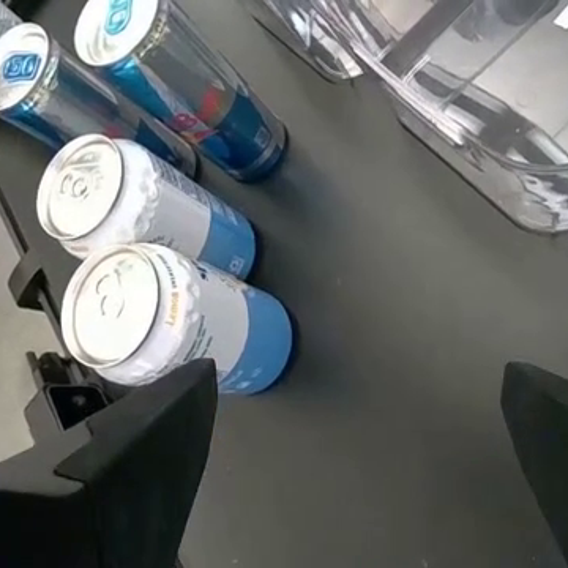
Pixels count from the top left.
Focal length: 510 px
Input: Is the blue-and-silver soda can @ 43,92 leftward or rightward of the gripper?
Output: Confirmed: left.
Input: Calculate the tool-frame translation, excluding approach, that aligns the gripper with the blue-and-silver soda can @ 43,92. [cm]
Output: Move the gripper 15.2 cm left and 5.8 cm up.
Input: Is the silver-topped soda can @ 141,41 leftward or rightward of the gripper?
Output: Confirmed: left.
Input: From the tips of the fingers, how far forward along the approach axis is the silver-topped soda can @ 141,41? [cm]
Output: Approximately 16.8 cm.
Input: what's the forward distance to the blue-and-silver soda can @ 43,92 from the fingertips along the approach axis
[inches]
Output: 7.5 in or so.
